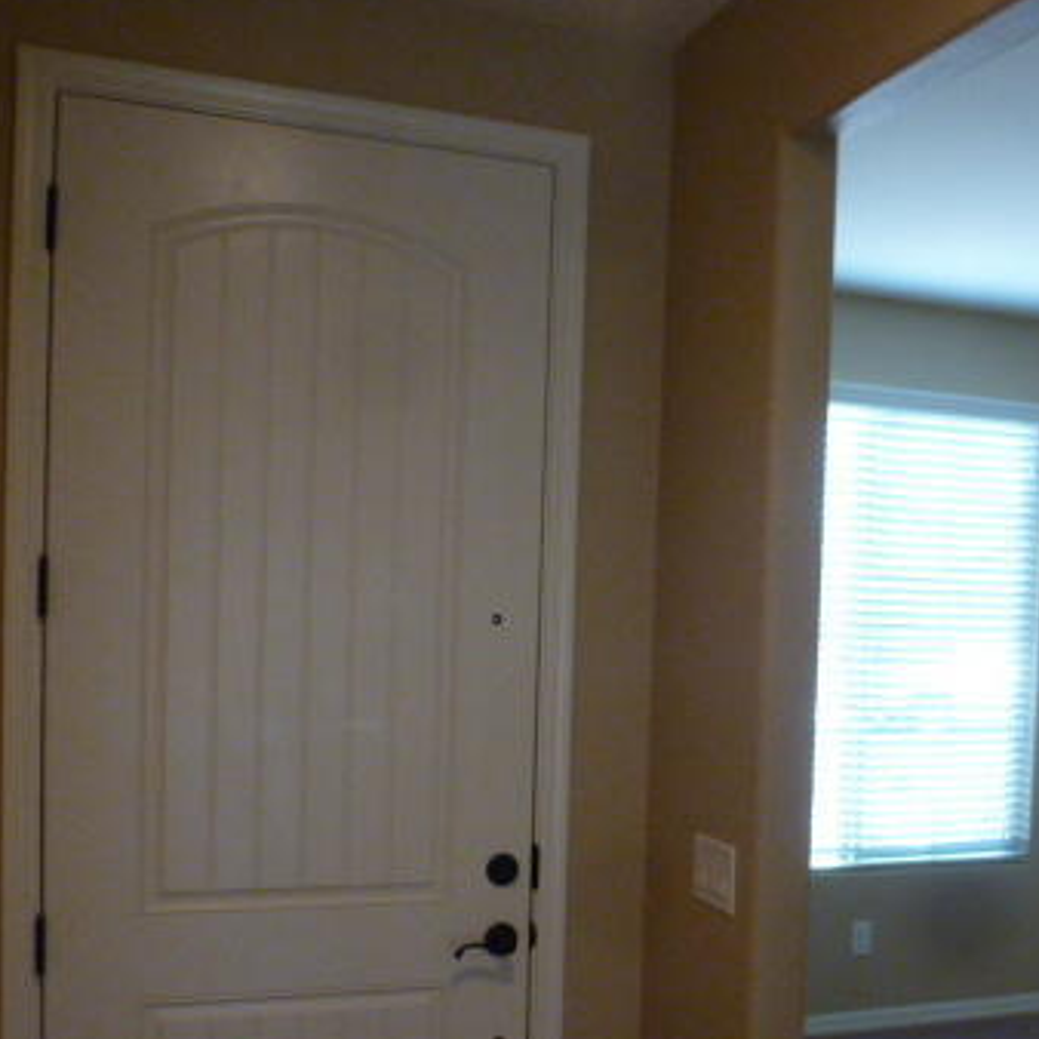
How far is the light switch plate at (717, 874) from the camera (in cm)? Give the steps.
Opposite edges: (716, 837), (714, 910)
Real size ≈ 13.6 cm
Size in the image = √((716 - 714)² + (910 - 837)²) = 73 px
Focal length ≈ 1360 px
Depth = focal length · real size / size in the image = 1360 · 13.6 / 73 = 253.4 cm
